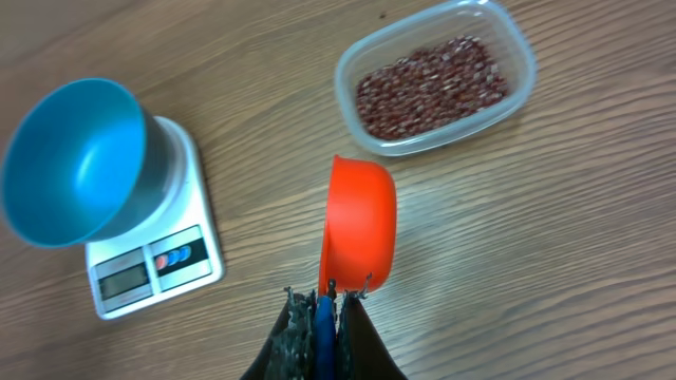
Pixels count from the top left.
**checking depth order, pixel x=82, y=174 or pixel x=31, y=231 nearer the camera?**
Pixel x=31, y=231

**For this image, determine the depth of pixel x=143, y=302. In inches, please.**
14.4 inches

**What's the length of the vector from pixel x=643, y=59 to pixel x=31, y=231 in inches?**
23.6 inches

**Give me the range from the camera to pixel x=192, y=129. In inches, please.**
16.7 inches

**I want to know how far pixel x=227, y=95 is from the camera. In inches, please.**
16.7 inches

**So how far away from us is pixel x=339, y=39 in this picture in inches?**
16.0 inches

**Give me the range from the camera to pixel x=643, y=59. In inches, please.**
12.7 inches

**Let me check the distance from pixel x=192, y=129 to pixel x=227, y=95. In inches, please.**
2.4 inches

